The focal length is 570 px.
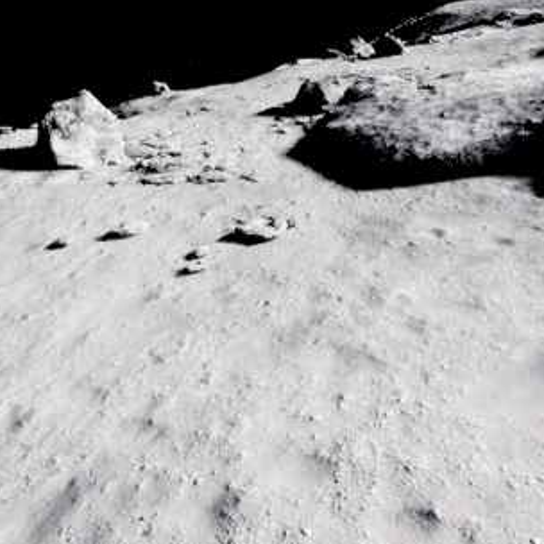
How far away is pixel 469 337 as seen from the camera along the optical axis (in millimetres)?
8452

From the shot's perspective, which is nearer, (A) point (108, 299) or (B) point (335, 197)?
(A) point (108, 299)

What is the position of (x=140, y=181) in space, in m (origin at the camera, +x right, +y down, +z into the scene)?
(-4.86, -3.52, 21.76)

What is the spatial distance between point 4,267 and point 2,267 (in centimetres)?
5

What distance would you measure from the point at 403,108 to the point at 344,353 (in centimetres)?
1685

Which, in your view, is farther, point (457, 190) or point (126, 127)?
point (126, 127)

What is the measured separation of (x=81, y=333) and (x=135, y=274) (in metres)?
2.67

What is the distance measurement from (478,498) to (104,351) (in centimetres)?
704

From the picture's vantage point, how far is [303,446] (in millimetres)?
7009

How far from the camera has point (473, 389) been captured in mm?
7244

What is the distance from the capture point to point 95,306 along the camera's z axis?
1278cm

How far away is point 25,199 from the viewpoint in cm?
2108

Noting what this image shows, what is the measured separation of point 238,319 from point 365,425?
13.9ft

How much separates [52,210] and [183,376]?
12407 millimetres

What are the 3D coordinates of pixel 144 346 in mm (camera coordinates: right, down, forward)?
(-2155, 1160, 10634)

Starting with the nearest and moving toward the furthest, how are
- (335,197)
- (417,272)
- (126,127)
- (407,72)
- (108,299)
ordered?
(417,272)
(108,299)
(335,197)
(126,127)
(407,72)

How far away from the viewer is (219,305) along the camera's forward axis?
11.7 m

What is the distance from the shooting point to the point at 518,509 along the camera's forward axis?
541 cm

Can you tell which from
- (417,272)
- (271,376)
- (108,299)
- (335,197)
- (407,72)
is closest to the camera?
(271,376)

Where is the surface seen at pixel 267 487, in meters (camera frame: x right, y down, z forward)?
(0.00, 2.14, 6.54)

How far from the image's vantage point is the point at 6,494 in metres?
7.67

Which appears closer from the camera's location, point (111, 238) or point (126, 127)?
point (111, 238)

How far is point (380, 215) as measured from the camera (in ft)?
51.3
